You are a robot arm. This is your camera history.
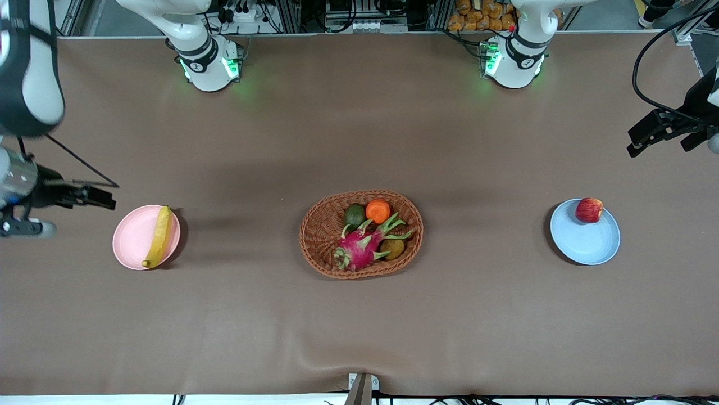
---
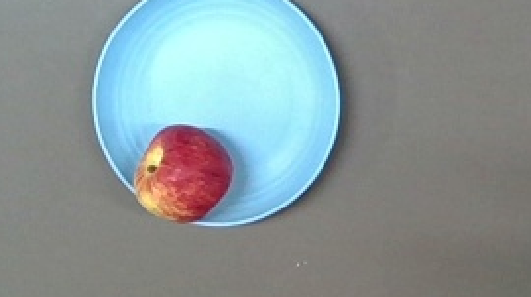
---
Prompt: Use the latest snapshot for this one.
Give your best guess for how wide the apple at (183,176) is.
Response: 6.9cm

